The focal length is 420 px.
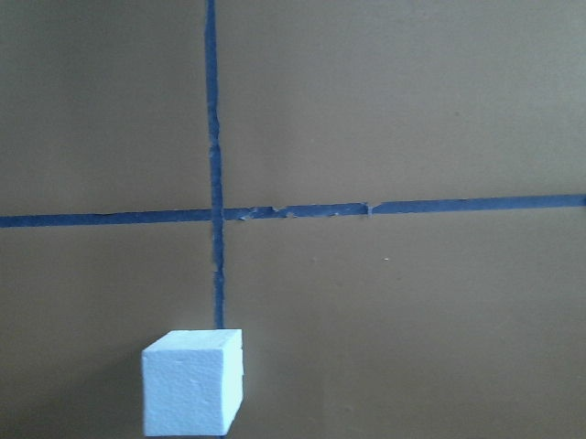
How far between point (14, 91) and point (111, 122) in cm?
9.0

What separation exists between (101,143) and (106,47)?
0.082 m

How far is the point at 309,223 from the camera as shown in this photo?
1.155ft

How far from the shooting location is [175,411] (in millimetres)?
293

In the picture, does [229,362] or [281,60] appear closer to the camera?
[229,362]

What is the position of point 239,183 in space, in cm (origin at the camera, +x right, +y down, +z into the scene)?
(-4.6, -2.9, 35.5)

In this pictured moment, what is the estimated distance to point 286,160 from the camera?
35.3 cm

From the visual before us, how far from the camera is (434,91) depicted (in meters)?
0.348

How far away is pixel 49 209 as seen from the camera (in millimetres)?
362

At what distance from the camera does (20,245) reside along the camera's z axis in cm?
36.2

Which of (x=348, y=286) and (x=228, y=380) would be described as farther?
(x=348, y=286)

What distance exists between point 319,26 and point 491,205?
0.205 m

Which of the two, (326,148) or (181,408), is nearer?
(181,408)

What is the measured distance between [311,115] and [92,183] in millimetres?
194

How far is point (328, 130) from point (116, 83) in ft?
0.603

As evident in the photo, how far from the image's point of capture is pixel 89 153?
36.0 centimetres

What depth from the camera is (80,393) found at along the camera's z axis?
360 millimetres

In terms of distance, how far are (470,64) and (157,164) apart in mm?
272

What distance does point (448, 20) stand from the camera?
0.348 m

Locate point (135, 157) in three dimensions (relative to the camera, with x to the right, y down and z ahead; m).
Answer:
(-0.134, -0.051, 0.359)

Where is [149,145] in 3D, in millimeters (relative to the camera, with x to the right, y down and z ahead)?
(-122, -61, 358)
